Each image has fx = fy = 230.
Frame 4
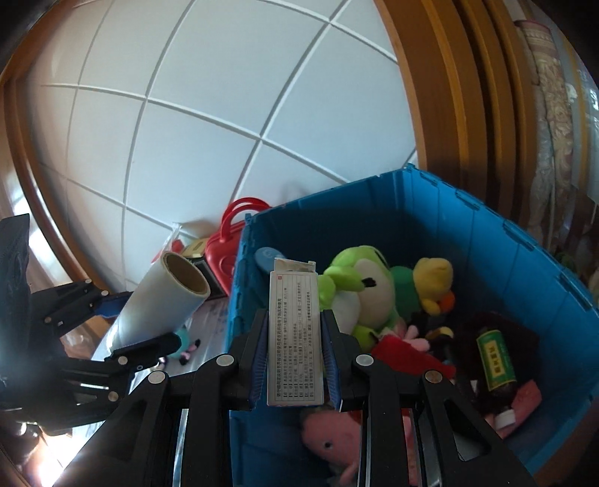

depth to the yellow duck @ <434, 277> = 36cm
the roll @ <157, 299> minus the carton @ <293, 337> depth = 2cm
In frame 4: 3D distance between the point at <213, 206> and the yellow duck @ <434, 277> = 67cm
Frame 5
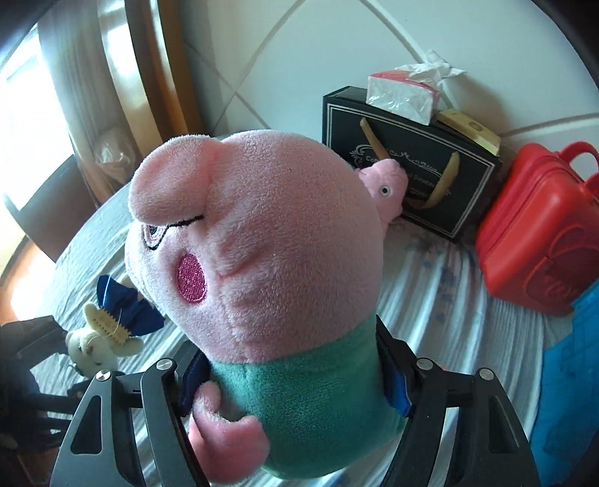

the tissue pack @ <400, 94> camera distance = 21cm
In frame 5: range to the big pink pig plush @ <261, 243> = 6cm
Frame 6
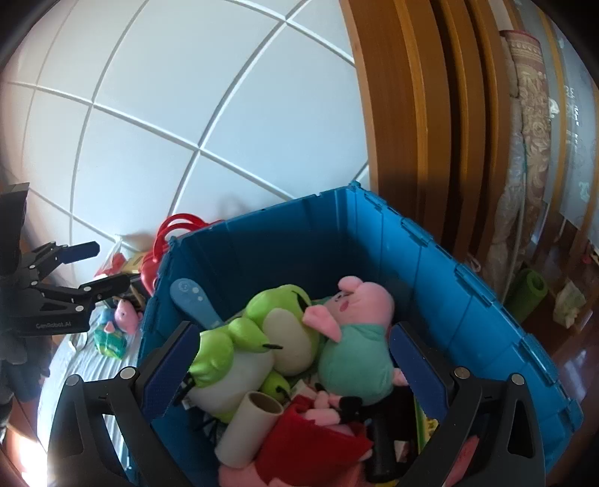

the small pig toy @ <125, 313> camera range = 61cm
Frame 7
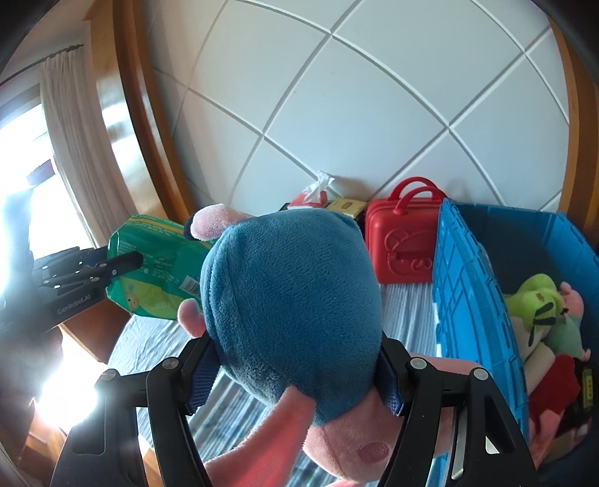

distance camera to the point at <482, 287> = 23cm
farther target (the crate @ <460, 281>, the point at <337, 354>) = the crate @ <460, 281>
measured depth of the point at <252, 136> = 74cm
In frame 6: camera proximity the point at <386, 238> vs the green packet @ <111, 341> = the point at <386, 238>
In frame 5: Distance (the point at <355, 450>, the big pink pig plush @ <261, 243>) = 10cm
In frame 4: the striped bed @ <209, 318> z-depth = 72cm
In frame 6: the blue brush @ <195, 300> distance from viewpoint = 34cm
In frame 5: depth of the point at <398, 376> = 7cm
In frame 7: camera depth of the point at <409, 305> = 58cm
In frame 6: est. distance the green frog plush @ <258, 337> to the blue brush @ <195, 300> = 17cm
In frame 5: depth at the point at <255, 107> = 52cm
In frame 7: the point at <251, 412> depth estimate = 43cm
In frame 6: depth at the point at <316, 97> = 49cm
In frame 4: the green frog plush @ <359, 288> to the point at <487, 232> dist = 23cm
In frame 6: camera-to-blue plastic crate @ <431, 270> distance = 27cm
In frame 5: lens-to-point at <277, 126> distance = 54cm
